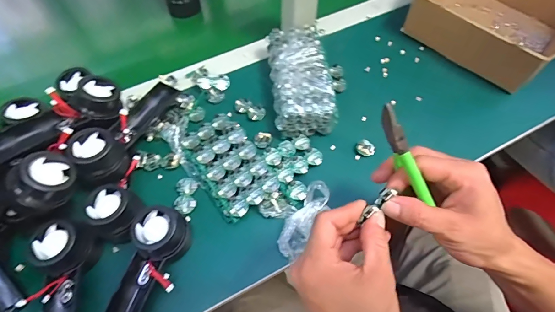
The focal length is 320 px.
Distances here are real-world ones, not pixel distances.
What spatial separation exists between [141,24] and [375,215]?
196.8 cm

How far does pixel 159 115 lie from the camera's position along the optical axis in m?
0.436

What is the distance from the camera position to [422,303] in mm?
502

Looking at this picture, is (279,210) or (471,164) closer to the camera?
(471,164)

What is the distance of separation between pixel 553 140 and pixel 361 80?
45.4cm

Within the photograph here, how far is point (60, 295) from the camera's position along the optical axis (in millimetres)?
337

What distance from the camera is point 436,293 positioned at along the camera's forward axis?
503 millimetres

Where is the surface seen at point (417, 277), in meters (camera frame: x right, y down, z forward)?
(0.247, 0.213, 0.556)

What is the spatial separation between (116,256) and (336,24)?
1.609 feet

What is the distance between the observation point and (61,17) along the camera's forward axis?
1994 millimetres

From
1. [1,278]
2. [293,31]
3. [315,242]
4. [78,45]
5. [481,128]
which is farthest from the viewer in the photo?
[78,45]

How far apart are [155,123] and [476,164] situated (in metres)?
0.384

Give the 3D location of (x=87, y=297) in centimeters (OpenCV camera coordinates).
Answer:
(-21.2, 15.8, 35.2)

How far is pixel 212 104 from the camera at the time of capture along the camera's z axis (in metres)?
0.469

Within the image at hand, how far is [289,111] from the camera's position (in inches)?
16.21

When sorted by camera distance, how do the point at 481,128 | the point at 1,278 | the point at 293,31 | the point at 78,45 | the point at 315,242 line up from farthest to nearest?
1. the point at 78,45
2. the point at 481,128
3. the point at 293,31
4. the point at 1,278
5. the point at 315,242

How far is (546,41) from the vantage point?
522 mm

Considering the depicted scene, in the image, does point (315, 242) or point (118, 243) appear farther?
point (118, 243)

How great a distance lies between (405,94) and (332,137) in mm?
155

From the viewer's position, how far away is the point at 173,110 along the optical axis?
44.5 cm

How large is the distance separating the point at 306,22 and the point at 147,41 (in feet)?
5.778

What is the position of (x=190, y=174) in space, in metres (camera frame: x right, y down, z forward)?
(-0.114, 0.024, 0.414)

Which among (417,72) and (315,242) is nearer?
(315,242)
